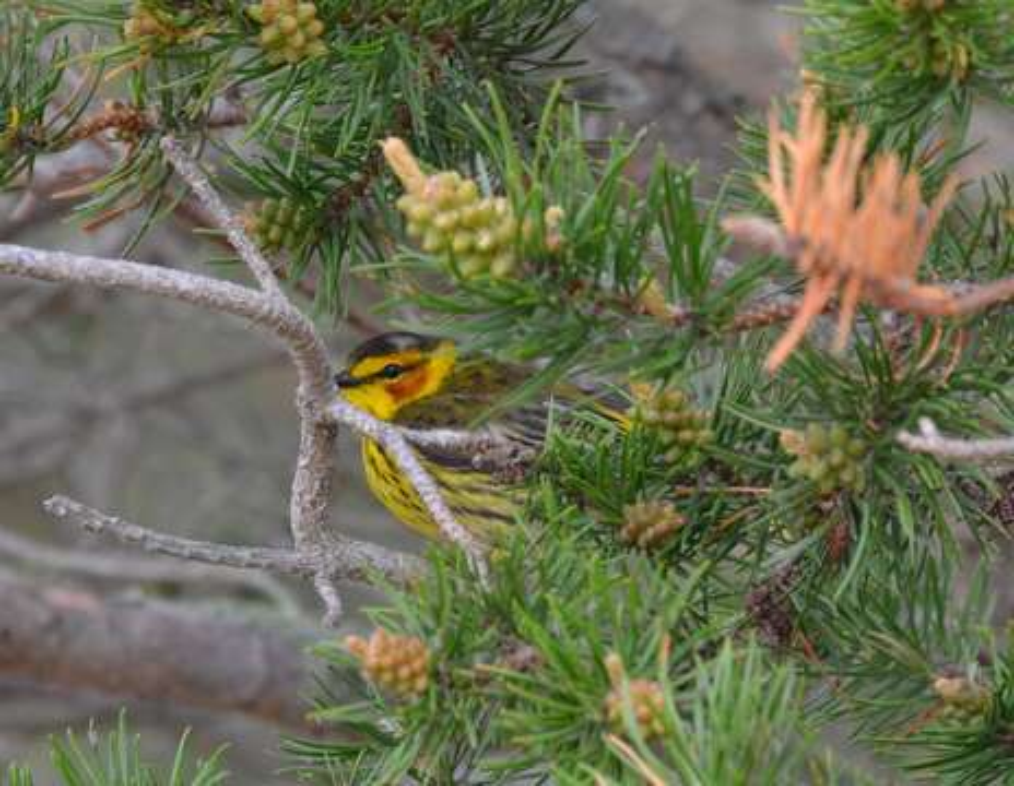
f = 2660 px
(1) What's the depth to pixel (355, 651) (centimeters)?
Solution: Around 60.6 centimeters.
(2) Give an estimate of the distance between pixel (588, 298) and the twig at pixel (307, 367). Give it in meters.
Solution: Just about 0.127 meters.
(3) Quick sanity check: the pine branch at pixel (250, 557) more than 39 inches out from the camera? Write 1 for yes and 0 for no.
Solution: 0
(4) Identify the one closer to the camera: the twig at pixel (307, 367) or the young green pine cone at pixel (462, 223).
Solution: The young green pine cone, it seems.
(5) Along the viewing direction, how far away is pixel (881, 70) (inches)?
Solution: That's 24.5 inches.
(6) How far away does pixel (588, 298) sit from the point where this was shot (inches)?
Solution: It's about 24.4 inches away.
